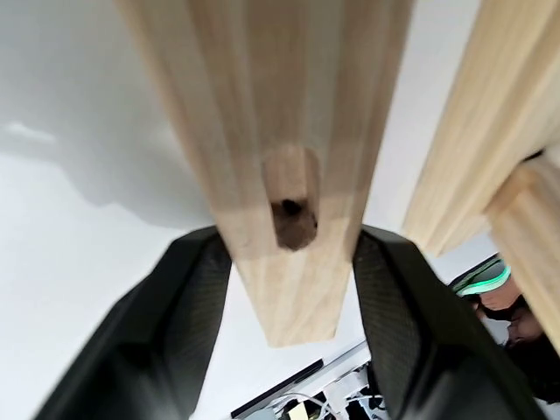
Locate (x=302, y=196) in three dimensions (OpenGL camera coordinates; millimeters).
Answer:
(5, 7, -72)

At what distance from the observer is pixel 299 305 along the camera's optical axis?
118 millimetres

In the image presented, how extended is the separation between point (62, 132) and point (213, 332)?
6.4 centimetres

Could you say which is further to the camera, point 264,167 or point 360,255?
point 360,255

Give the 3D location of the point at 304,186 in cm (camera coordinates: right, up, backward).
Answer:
(0.5, 0.9, -7.0)

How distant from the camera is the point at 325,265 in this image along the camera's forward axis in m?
0.095

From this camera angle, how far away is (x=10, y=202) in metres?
0.063

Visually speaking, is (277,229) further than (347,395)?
No

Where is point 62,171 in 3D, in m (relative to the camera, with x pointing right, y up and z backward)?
(-0.054, 0.012, -0.064)

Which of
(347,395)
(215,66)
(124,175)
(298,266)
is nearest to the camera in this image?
(215,66)

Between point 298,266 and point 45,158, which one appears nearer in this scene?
point 45,158

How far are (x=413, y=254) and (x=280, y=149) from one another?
0.147 ft

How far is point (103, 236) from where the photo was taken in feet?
0.271

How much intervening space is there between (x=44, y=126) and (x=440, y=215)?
0.532 ft

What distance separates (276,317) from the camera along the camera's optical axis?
0.124m

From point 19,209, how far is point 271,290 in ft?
0.256

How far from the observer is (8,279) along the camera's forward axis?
7.9cm

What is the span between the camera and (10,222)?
6.7cm

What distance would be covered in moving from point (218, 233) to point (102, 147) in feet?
0.119

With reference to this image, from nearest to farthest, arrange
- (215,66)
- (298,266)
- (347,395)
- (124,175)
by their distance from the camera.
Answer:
(215,66)
(124,175)
(298,266)
(347,395)

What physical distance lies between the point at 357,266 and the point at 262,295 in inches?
1.54

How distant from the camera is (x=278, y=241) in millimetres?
82

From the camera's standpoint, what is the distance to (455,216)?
0.436ft
